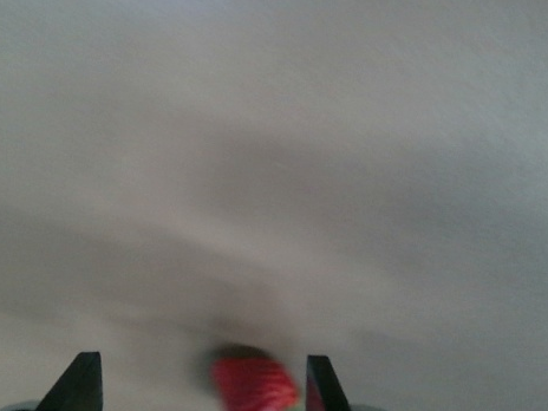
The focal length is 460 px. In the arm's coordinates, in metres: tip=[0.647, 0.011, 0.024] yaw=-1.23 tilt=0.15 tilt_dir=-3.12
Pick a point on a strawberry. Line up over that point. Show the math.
Strawberry: at (259, 393)
Going straight down, the gripper lands at: (213, 331)
Offset right in the picture ≈ 0.019 m
Offset up in the picture ≈ -0.016 m
Picture right, in the arm's axes = (cos(yaw), sin(yaw)) = (cos(-1.23), sin(-1.23)) = (0.334, -0.942)
Picture up, in the arm's axes = (-sin(yaw), cos(yaw)) = (0.942, 0.334)
Move = offset right × picture right + offset up × picture up = 0.019 × (0.334, -0.942) + (-0.016) × (0.942, 0.334) = (-0.009, -0.023) m
Target = tip + move = (0.647, 0.011) + (-0.009, -0.023) = (0.638, -0.012) m
Length of the move = √((-0.009)² + (-0.023)²) = 0.025 m
Lined up already (within 0.02 m)? 0.025 ≥ 0.02, so no
